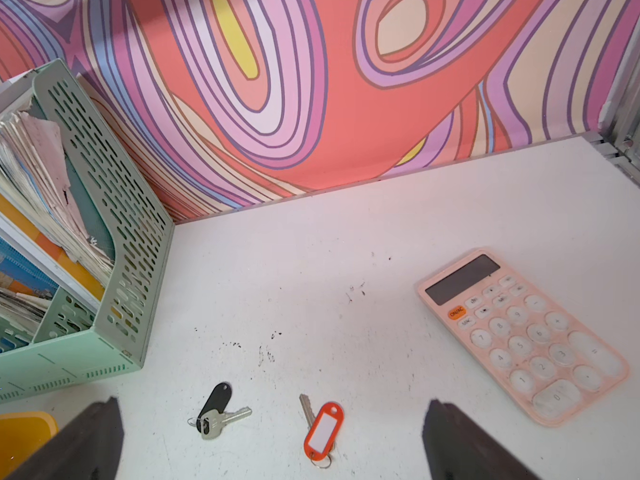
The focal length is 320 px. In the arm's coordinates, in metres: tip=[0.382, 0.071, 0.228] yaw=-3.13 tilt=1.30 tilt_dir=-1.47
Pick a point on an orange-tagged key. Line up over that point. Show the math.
Orange-tagged key: pixel (329, 420)
Going straight down, the gripper lands: below the image
Error right in the image ≈ -0.017 m
Error up in the image ≈ 0.077 m
Image right, in the arm's axes = (cos(yaw), sin(yaw)) = (cos(-3.13), sin(-3.13)) = (-1.000, -0.012)
Image up, in the arm's axes = (-sin(yaw), cos(yaw)) = (0.012, -1.000)
Move = error right × image right + error up × image up = -0.017 × (-1.000, -0.012) + 0.077 × (0.012, -1.000) = (0.018, -0.077) m
Target = tip + move = (0.382, 0.071) + (0.018, -0.077) = (0.400, -0.006) m
Distance to move = √(0.018² + (-0.077)²) = 0.079 m
Lined up to begin with (within 0.02 m)? 0.079 ≥ 0.02, so no
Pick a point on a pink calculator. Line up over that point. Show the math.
Pink calculator: pixel (555, 366)
Going straight down, the gripper lands: below the image
Error right in the image ≈ 0.175 m
Error up in the image ≈ 0.095 m
Image right, in the arm's axes = (cos(yaw), sin(yaw)) = (cos(-3.13), sin(-3.13)) = (-1.000, -0.012)
Image up, in the arm's axes = (-sin(yaw), cos(yaw)) = (0.012, -1.000)
Move = error right × image right + error up × image up = 0.175 × (-1.000, -0.012) + 0.095 × (0.012, -1.000) = (-0.174, -0.097) m
Target = tip + move = (0.382, 0.071) + (-0.174, -0.097) = (0.208, -0.026) m
Distance to move = √((-0.174)² + (-0.097)²) = 0.199 m
Lined up to begin with (within 0.02 m)? 0.199 ≥ 0.02, so no
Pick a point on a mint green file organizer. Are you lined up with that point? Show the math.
Mint green file organizer: pixel (85, 346)
Going straight down, the gripper lands: below the image
Error right in the image ≈ -0.276 m
Error up in the image ≈ 0.152 m
Image right, in the arm's axes = (cos(yaw), sin(yaw)) = (cos(-3.13), sin(-3.13)) = (-1.000, -0.012)
Image up, in the arm's axes = (-sin(yaw), cos(yaw)) = (0.012, -1.000)
Move = error right × image right + error up × image up = -0.276 × (-1.000, -0.012) + 0.152 × (0.012, -1.000) = (0.278, -0.149) m
Target = tip + move = (0.382, 0.071) + (0.278, -0.149) = (0.660, -0.078) m
Distance to move = √(0.278² + (-0.149)²) = 0.315 m
Lined up (within 0.02 m)? 0.315 ≥ 0.02, so no
